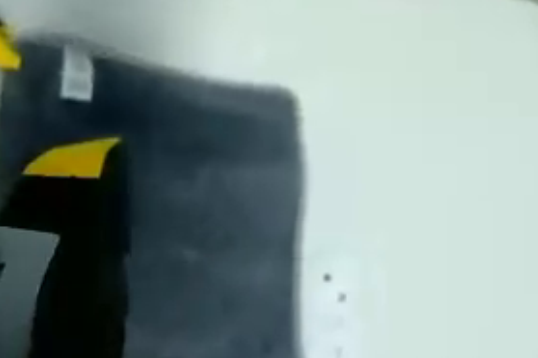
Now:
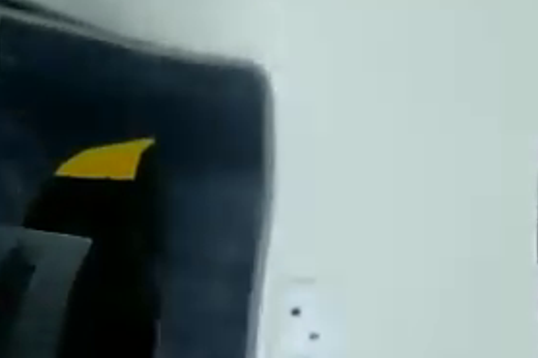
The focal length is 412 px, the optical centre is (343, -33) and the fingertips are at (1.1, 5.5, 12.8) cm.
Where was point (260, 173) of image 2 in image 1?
[294, 179]
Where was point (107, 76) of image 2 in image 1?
[171, 98]
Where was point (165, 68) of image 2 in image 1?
[213, 94]
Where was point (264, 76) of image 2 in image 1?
[294, 99]
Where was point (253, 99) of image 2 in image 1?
[286, 118]
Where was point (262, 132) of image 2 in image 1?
[294, 145]
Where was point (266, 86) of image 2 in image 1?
[296, 107]
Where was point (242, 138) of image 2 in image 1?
[280, 145]
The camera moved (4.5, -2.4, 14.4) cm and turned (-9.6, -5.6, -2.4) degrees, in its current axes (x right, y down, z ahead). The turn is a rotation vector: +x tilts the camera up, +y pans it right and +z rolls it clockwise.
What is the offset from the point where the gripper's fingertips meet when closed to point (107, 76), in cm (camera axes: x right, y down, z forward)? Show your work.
In image 1: (171, 98)
Lens distortion: too large to triangulate
Estimated depth ~ 28.5 cm
Right of the camera ~ -19.1 cm
Down from the camera ~ 8.8 cm
From the fingertips = (right, down, depth) - fingertips = (-19.1, 8.8, 28.5) - (1.1, 5.5, 12.8) = (-20.2, 3.3, 15.7) cm
Would the fingertips close on that exact spot? no
